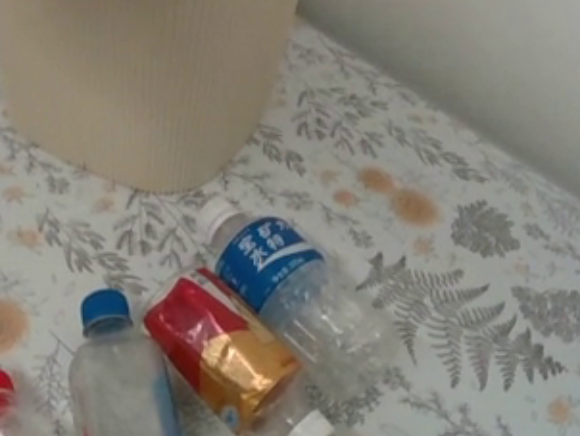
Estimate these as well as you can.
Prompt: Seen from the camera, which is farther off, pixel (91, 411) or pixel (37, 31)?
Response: pixel (37, 31)

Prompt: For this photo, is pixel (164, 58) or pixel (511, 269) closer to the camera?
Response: pixel (164, 58)

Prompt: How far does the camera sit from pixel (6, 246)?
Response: 0.540 m

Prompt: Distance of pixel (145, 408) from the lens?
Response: 0.416 m

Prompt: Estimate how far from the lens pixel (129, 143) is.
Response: 0.557 m

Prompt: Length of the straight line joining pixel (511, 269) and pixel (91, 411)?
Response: 0.347 m

